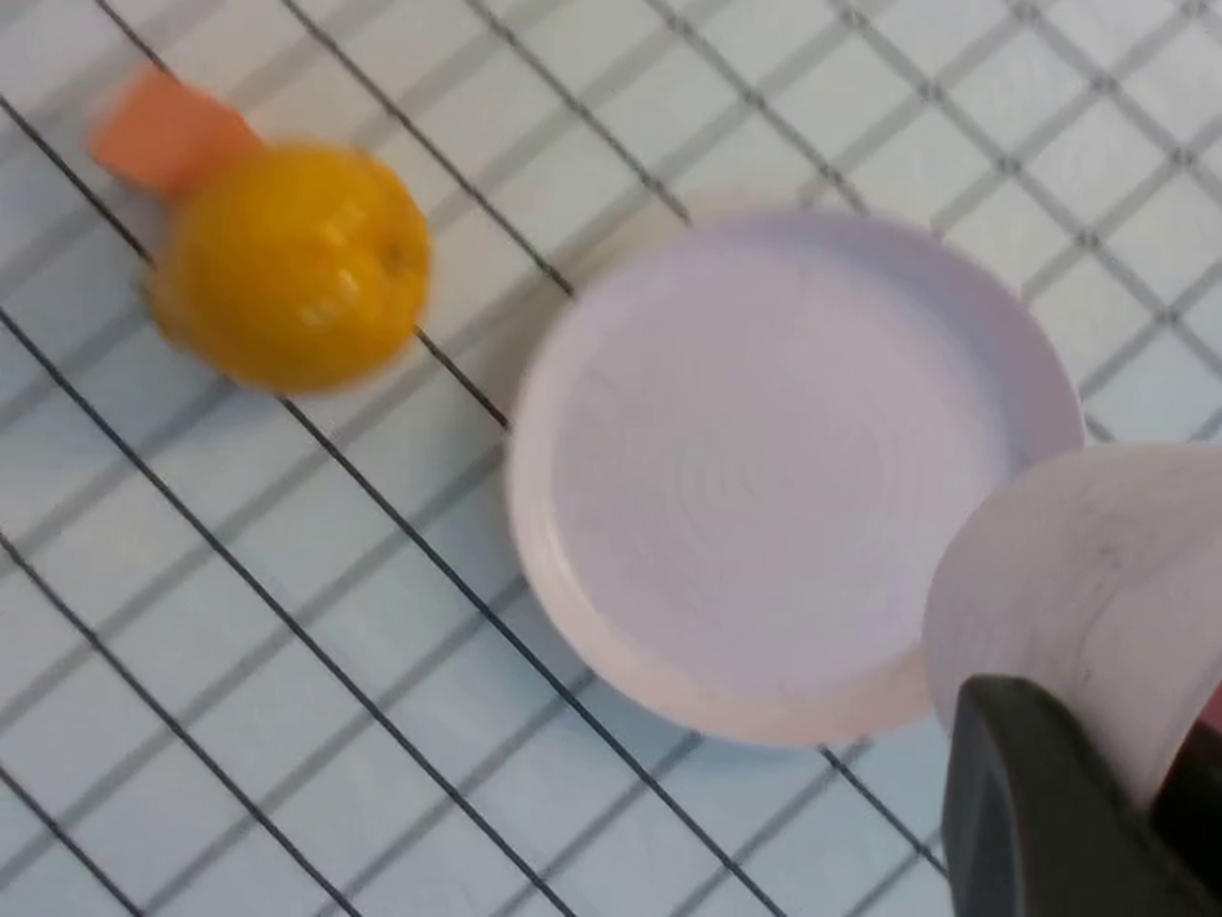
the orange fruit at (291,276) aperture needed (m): 0.07
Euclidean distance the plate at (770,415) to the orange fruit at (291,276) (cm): 16
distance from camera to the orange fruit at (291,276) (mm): 315
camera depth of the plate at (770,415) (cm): 39
